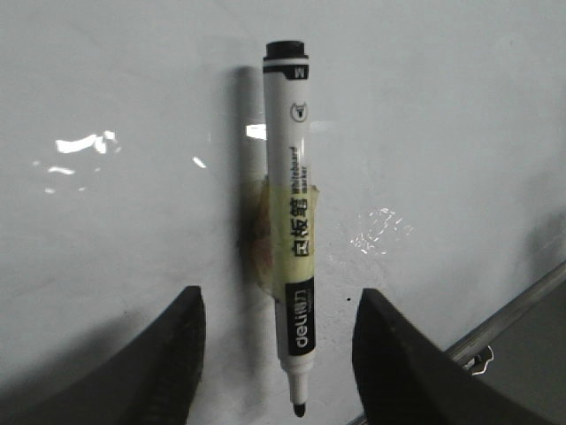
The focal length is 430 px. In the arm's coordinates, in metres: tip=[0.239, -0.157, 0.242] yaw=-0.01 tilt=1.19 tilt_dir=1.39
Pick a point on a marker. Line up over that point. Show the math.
Marker: at (293, 239)
Going straight down, the gripper lands at: (202, 406)
Error right in the picture ≈ 0.007 m
Error up in the picture ≈ 0.036 m
Picture right, in the arm's axes = (cos(yaw), sin(yaw)) = (cos(-0.01), sin(-0.01)) = (1.000, -0.010)
Picture up, in the arm's axes = (-sin(yaw), cos(yaw)) = (0.010, 1.000)
Move = error right × picture right + error up × picture up = 0.007 × (1.000, -0.010) + 0.036 × (0.010, 1.000) = (0.007, 0.036) m
New position = tip + move = (0.239, -0.157) + (0.007, 0.036) = (0.246, -0.121) m
Length of the move = √(0.007² + 0.036²) = 0.037 m
Lined up before the move (within 0.02 m)? 0.037 ≥ 0.02, so no
